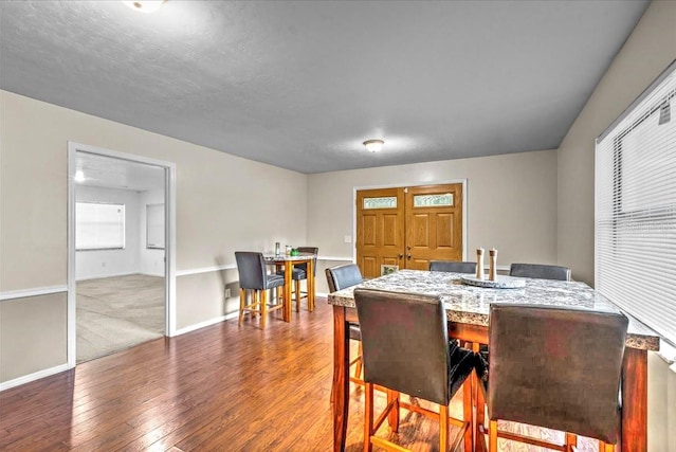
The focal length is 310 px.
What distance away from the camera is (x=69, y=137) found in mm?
2847

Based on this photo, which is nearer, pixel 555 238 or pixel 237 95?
pixel 237 95

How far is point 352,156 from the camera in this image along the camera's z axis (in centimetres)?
457

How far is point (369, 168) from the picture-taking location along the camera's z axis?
5.47 metres

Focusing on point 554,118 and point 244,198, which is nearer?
point 554,118

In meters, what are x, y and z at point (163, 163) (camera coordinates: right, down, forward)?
(-2.04, -0.73, 3.62)

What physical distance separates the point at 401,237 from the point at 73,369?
4.39 meters

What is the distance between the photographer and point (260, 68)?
2.08m

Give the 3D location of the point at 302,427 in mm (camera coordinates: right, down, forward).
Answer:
(-235, 1312, 2025)

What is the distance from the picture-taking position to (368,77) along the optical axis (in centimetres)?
221

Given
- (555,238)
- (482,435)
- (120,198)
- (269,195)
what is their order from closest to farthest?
(482,435) → (555,238) → (269,195) → (120,198)

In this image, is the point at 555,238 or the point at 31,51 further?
the point at 555,238

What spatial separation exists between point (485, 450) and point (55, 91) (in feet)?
12.7

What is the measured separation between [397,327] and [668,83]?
1.61 metres

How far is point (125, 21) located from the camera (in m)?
1.61

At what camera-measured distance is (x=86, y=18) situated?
5.23ft

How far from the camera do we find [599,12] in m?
1.53

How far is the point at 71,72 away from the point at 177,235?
201cm

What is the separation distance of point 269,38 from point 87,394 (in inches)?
115

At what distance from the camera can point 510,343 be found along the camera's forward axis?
3.91 feet

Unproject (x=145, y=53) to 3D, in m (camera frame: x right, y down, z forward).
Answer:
(-1.19, -1.07, 1.91)

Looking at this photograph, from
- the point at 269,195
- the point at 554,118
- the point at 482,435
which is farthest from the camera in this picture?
the point at 269,195

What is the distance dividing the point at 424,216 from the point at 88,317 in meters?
5.29
